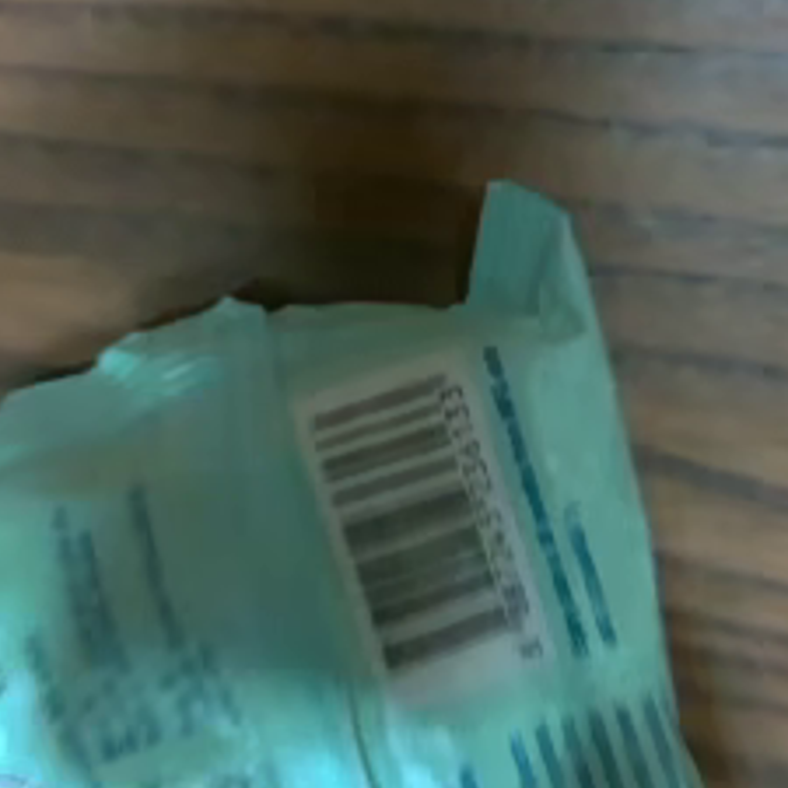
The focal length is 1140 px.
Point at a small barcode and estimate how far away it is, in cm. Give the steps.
Position in the image: (397, 439)
Opposite edges: (380, 385), (459, 658)
Size in pixels = sqrt((459 - 380)^2 + (658 - 385)^2) = 284 px
True size: about 2.7 cm
Distance = focal length * true size / size in pixels = 1140 * 2.7 / 284 = 10.8 cm
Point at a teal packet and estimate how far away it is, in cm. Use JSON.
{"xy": [257, 593], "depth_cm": 10.9}
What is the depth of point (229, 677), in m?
0.110
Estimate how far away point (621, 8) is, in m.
0.109
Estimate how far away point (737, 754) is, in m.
0.127
